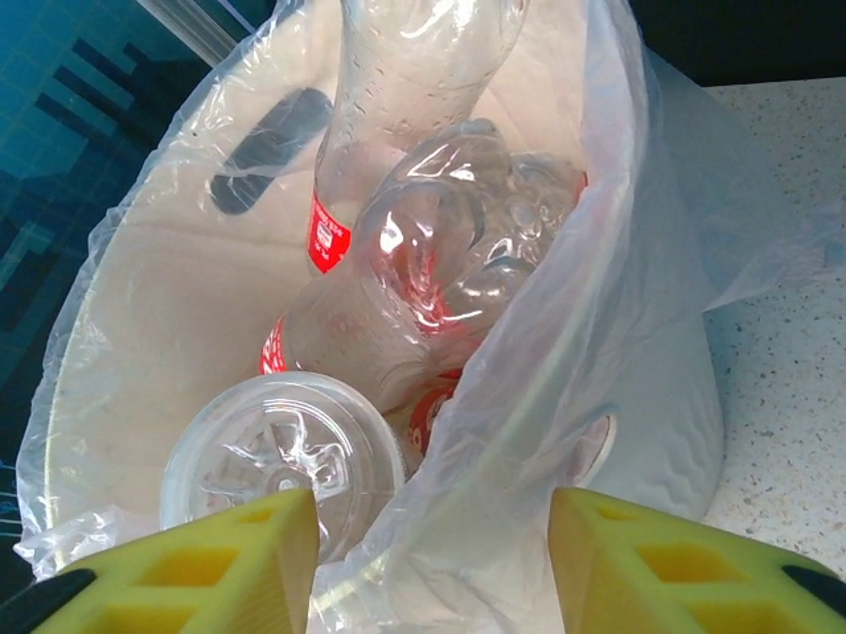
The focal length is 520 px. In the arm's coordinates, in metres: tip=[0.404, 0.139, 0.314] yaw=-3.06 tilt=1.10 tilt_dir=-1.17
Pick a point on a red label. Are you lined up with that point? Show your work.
Red label: at (331, 238)
Spot straight below the gripper: (432, 514)
Gap right in the image: about -0.089 m
Gap up in the image: about 0.146 m
Image right, in the arm's axes = (cos(yaw), sin(yaw)) = (cos(-3.06), sin(-3.06)) = (-0.997, -0.082)
Image up, in the arm's axes = (-sin(yaw), cos(yaw)) = (0.082, -0.997)
Move = gap right * image right + gap up * image up = -0.089 * (-0.997, -0.082) + 0.146 * (0.082, -0.997) = (0.101, -0.138) m
Target = tip + move = (0.404, 0.139) + (0.101, -0.138) = (0.505, 0.001) m
Length of the move = sqrt(0.101^2 + (-0.138)^2) = 0.171 m
Lined up (within 0.02 m)? 0.171 >= 0.02, so no
